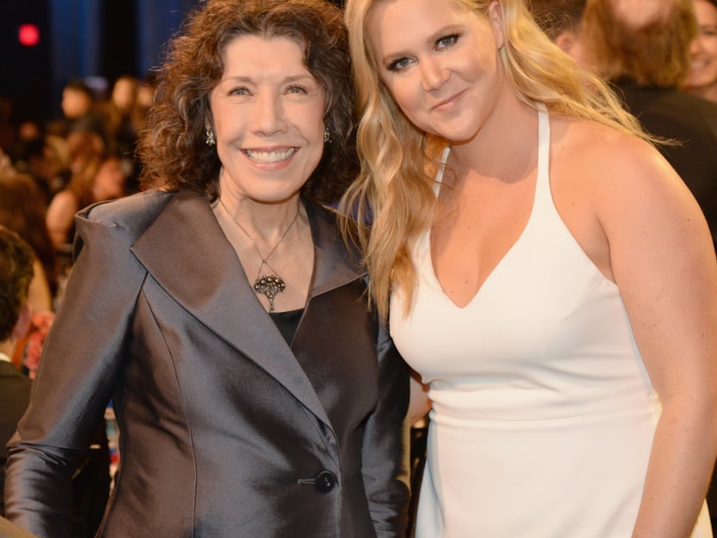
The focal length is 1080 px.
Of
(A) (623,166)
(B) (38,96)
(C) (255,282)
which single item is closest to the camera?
(A) (623,166)

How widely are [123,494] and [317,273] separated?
549 millimetres

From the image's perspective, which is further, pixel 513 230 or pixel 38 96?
pixel 38 96

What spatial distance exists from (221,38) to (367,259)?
52 centimetres

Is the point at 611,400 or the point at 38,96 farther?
the point at 38,96

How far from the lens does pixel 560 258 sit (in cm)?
182

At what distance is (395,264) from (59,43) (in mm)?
13060

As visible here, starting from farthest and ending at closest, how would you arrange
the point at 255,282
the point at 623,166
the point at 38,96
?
1. the point at 38,96
2. the point at 255,282
3. the point at 623,166

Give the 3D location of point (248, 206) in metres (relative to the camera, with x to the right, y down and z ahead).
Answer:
(-0.22, -0.12, 2.15)

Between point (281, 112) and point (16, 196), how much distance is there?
7.78 feet

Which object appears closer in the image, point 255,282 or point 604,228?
point 604,228

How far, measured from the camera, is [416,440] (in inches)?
99.6

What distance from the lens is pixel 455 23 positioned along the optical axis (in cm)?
195

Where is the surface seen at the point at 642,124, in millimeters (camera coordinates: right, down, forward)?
(727, -370, 2755)

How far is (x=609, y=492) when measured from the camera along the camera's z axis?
184 centimetres

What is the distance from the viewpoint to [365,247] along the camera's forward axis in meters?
2.20

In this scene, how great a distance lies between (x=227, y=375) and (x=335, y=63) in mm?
657

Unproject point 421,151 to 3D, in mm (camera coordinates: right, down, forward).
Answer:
(132, -247, 2271)

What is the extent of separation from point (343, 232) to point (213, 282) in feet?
1.16

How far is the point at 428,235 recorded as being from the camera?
2.11 meters

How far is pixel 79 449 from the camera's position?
194 centimetres

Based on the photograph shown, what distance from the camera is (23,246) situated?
2995 millimetres

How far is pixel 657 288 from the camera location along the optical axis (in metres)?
1.72
